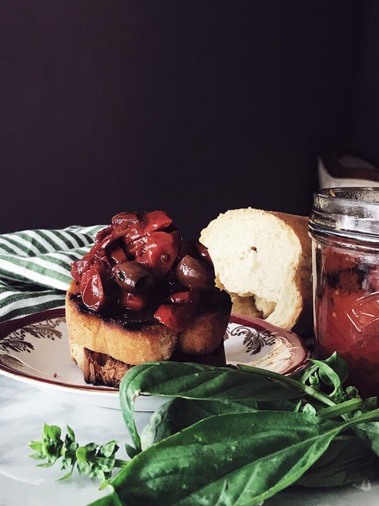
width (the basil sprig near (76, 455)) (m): 0.021
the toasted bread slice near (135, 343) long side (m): 0.085
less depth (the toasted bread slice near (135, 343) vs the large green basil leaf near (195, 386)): large green basil leaf
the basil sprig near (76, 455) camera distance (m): 0.376
